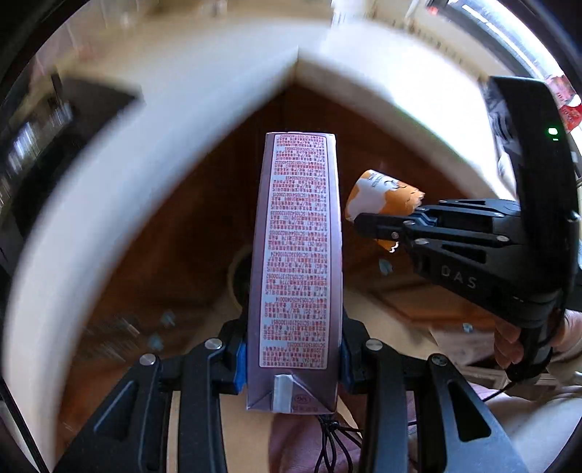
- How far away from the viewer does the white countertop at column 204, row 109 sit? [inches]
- 6.0 inches or so.
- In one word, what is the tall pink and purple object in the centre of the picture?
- Carton
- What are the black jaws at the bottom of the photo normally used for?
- Gripping and holding objects
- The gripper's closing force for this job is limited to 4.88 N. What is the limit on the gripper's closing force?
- The closing force is limited to 4.88 N.
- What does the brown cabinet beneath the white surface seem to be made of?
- It seems to be made of wood.
